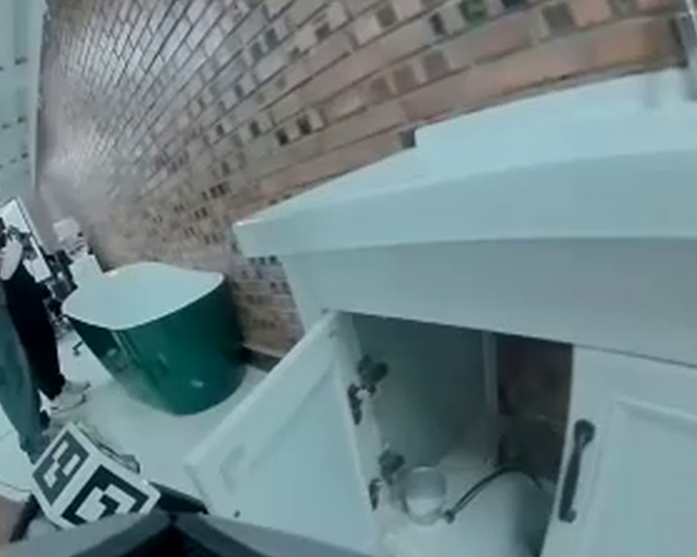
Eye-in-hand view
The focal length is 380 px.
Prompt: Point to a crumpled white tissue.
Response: I can't tell, because I don't see any crumpled white tissue.

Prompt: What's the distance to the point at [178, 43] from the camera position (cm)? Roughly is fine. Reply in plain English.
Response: About 114cm from the camera.

